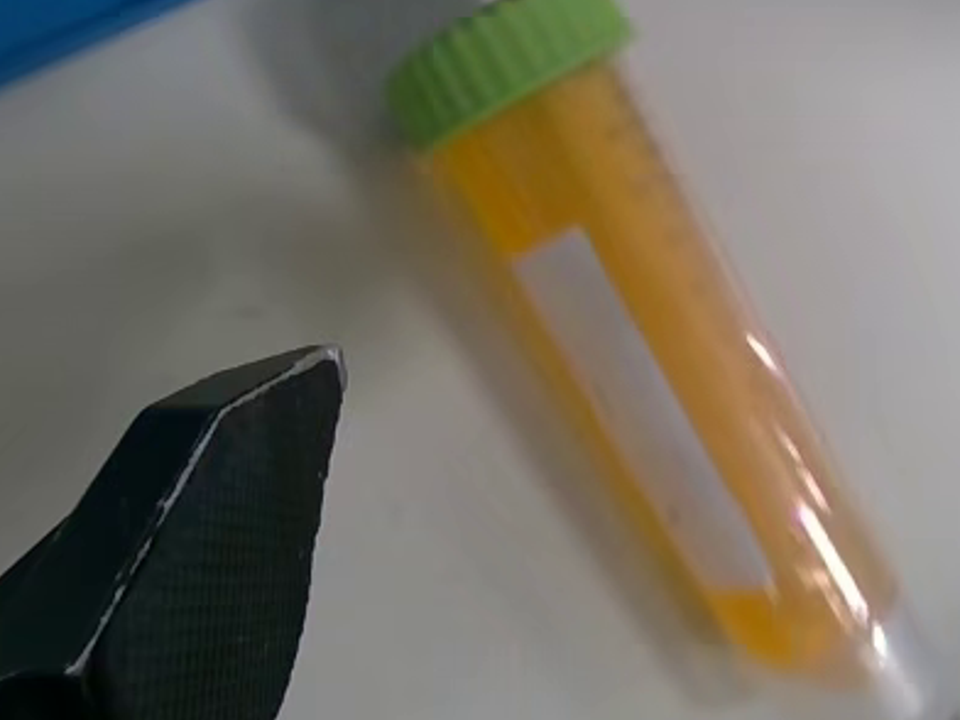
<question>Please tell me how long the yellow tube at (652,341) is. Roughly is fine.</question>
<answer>11 centimetres</answer>
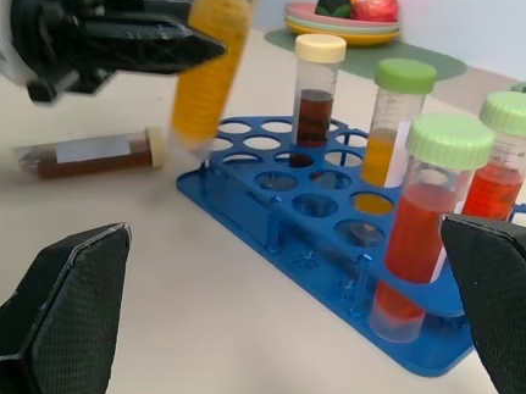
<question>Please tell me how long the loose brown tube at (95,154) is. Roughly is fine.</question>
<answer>11 centimetres</answer>
